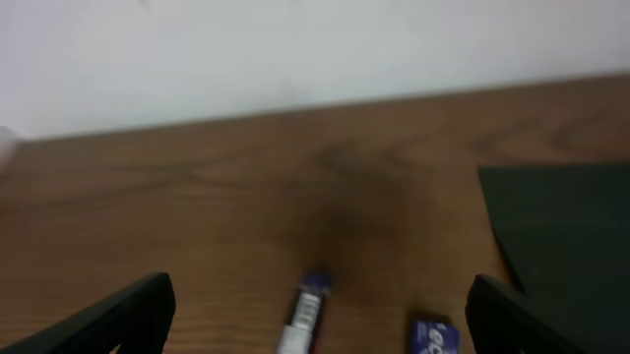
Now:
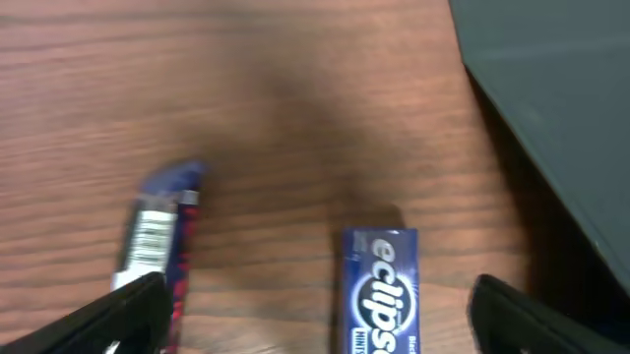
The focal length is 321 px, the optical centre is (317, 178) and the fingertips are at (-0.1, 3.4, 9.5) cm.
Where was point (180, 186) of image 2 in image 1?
[323, 283]
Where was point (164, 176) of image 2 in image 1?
[314, 276]
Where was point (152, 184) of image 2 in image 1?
[307, 279]
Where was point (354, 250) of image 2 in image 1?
[418, 334]
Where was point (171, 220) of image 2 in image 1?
[317, 301]
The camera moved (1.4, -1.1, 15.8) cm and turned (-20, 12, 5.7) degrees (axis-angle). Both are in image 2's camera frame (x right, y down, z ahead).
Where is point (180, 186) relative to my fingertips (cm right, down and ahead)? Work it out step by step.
Same point in image 1: (323, 283)
Lens distortion: small
Corrected for the turn = (323, 283) rotated by (20, -12, -5.7) degrees = (260, 170)
Shift in x = 260 − 180 = 80 px
Pixels from centre = 260 − 317 = -57 px
Depth = (focal length × move right − pixels from centre × move ahead) / shift = (321 × 1.4 − (-57) × 15.8) / 80 = (449.4 − (-900.6)) / 80 = 1350 / 80 = 16.9 cm
Right of the camera = (x − centre x) × depth / focal length = (180 − 317) × 16.9 / 321 = -7.2 cm
Down from the camera = (y − centre y) × depth / focal length = (186 − 178) × 16.9 / 321 = 0.4 cm
From the fingertips = (right, down, depth) − fingertips = (-7.2, 0.4, 16.9) − (-0.1, 3.4, 9.5) = (-7.1, -3.0, 7.4) cm
Between the fingers? no
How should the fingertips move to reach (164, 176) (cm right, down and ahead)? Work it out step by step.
Same point in image 1: (314, 276)
Lens distortion: small
Corrected for the turn = (314, 276) rotated by (20, -12, -5.7) degrees = (251, 165)
Shift in x = 251 − 164 = 87 px
Pixels from centre = 251 − 317 = -66 px
Depth = (focal length × move right − pixels from centre × move ahead) / shift = (321 × 1.4 − (-66) × 15.8) / 87 = (449.4 − (-1042.8)) / 87 = 1492.2 / 87 = 17.2 cm
Right of the camera = (x − centre x) × depth / focal length = (164 − 317) × 17.2 / 321 = -8.2 cm
Down from the camera = (y − centre y) × depth / focal length = (176 − 178) × 17.2 / 321 = -0.1 cm
From the fingertips = (right, down, depth) − fingertips = (-8.2, -0.1, 17.2) − (-0.1, 3.4, 9.5) = (-8.1, -3.5, 7.7) cm
Between the fingers? no
